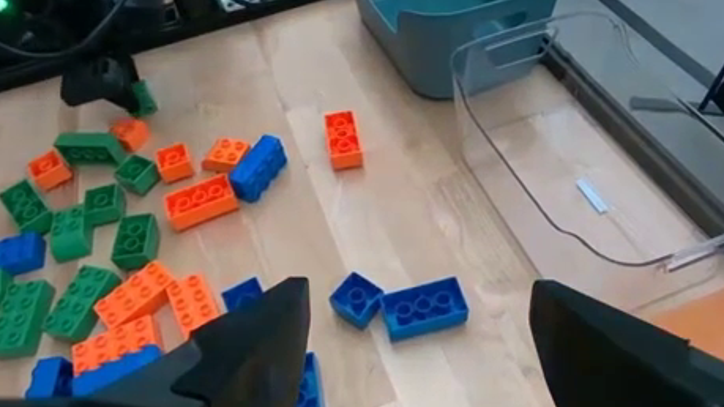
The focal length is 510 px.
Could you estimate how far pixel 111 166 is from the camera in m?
0.566

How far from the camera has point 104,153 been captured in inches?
21.71

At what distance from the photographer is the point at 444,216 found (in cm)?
47.6

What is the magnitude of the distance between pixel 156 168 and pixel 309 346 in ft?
0.845

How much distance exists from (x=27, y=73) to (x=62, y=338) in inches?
16.54

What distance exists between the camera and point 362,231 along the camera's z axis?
476 millimetres

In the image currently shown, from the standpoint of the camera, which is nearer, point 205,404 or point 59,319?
point 205,404

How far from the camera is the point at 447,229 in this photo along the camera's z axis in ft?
1.530

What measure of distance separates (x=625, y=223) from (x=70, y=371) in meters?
0.476

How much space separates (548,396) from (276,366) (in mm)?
340

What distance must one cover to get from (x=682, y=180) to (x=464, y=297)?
232 millimetres

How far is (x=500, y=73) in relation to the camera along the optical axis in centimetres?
54.8

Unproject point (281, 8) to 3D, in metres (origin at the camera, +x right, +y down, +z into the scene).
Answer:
(-0.112, -0.273, 0.725)

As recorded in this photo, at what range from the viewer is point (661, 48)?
1.889m

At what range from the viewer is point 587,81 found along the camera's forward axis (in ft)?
1.771

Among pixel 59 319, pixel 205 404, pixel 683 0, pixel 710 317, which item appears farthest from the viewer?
pixel 683 0

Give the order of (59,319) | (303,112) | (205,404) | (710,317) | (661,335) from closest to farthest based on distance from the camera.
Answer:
(205,404) → (661,335) → (710,317) → (59,319) → (303,112)

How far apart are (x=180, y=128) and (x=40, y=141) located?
0.170 metres

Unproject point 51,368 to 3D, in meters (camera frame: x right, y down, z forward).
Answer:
(-0.233, 0.124, 0.389)

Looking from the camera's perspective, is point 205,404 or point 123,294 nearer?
point 205,404

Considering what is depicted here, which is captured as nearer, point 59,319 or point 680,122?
point 59,319

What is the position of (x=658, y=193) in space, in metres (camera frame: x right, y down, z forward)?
(0.274, -0.010, 0.464)

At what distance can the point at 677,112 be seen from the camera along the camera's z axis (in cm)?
46.6
